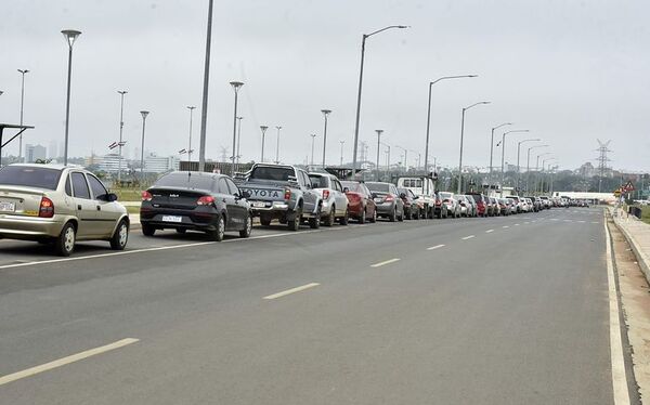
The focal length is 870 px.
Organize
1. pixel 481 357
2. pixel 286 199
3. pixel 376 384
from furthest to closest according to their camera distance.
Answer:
pixel 286 199 > pixel 481 357 > pixel 376 384

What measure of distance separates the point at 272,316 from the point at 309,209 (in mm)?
18621

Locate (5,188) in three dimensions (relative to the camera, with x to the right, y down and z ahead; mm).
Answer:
(-5173, -220, 14039)

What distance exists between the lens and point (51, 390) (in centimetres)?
588

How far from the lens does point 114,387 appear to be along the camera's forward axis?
604 centimetres

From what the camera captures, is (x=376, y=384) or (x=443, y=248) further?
(x=443, y=248)

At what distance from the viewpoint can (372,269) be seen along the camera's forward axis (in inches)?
602

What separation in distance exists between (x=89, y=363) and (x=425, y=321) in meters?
4.12

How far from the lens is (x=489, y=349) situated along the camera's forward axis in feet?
26.7

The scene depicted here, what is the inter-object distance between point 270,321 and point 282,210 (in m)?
16.5

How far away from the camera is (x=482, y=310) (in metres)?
10.7

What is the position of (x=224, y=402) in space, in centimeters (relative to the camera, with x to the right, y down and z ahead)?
(-67, 133, 577)

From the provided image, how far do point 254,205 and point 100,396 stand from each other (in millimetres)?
20187

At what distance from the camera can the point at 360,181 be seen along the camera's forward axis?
1491 inches

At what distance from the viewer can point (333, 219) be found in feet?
101

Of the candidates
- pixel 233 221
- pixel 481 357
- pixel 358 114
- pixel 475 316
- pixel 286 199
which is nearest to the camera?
pixel 481 357

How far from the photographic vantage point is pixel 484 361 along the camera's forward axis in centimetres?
757

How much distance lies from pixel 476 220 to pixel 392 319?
1642 inches

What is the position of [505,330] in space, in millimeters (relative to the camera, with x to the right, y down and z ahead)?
(1925, 1370, 9242)

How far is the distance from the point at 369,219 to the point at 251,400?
3149 centimetres

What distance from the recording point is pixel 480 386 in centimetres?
661

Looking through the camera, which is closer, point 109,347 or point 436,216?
point 109,347

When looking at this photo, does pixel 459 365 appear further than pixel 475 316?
No
